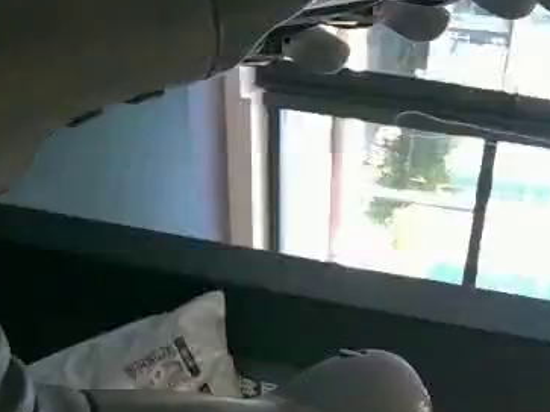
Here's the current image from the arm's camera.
In camera coordinates, the spot at 440,350 has a depth of 33.8 cm.
The distance from the camera to the spot at 226,261 is 38.5 cm.
Measured from the camera, the closer of the spot at 405,343 and the spot at 494,115 is the spot at 405,343.
